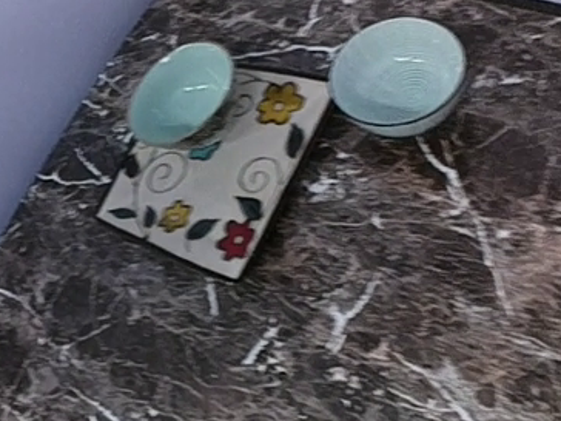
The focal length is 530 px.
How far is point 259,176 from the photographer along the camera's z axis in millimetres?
474

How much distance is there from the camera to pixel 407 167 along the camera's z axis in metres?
0.428

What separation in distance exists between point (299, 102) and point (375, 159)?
0.097 meters

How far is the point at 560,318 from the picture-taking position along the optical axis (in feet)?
1.072

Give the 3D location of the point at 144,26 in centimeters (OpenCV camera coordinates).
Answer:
(-18.4, -26.0, 69.4)

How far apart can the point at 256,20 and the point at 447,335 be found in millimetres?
413

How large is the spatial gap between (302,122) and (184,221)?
14.3cm

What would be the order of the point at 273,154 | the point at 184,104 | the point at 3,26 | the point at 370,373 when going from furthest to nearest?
1. the point at 3,26
2. the point at 184,104
3. the point at 273,154
4. the point at 370,373

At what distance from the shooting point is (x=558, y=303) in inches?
13.05

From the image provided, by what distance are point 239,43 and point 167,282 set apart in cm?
28.5

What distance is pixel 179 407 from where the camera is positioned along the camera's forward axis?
1.361 ft

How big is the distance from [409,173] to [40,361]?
414 millimetres

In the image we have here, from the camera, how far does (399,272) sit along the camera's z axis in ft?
1.286

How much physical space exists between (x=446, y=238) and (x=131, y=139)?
37.5 cm

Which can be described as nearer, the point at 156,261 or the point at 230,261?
the point at 230,261

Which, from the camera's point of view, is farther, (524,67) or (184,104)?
(184,104)

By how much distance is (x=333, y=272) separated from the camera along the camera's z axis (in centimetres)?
41.4

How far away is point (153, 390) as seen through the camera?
0.433 meters

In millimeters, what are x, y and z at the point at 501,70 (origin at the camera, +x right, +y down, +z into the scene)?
(195, -124, 429)

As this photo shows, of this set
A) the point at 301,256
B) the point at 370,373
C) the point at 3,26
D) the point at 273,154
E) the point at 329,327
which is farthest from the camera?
the point at 3,26

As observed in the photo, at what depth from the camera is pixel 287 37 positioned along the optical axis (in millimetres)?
555

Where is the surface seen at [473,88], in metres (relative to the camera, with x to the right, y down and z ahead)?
(0.169, -0.106, 0.433)

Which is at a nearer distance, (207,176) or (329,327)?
(329,327)
